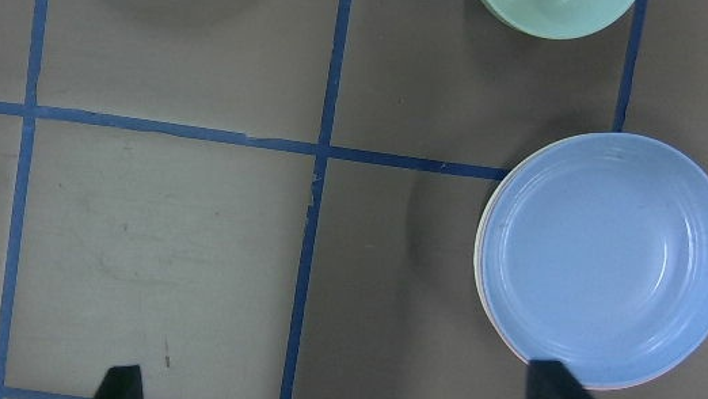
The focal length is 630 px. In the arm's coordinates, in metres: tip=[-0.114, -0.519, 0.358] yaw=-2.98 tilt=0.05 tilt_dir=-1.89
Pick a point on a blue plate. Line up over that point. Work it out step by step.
Blue plate: pixel (593, 263)
Spot straight below the gripper: (287, 192)
Gap right in the image ≈ 0.255 m
Gap up in the image ≈ -0.063 m
Image right, in the arm's axes = (cos(yaw), sin(yaw)) = (cos(-2.98), sin(-2.98)) = (-0.987, -0.161)
Image up, in the arm's axes = (-sin(yaw), cos(yaw)) = (0.161, -0.987)
Move = gap right × image right + gap up × image up = 0.255 × (-0.987, -0.161) + (-0.063) × (0.161, -0.987) = (-0.262, 0.021) m
Goal = tip + move = (-0.114, -0.519) + (-0.262, 0.021) = (-0.376, -0.498) m
Distance to move = √((-0.262)² + 0.021²) = 0.263 m
Lined up to begin with (within 0.02 m)? 0.263 ≥ 0.02, so no
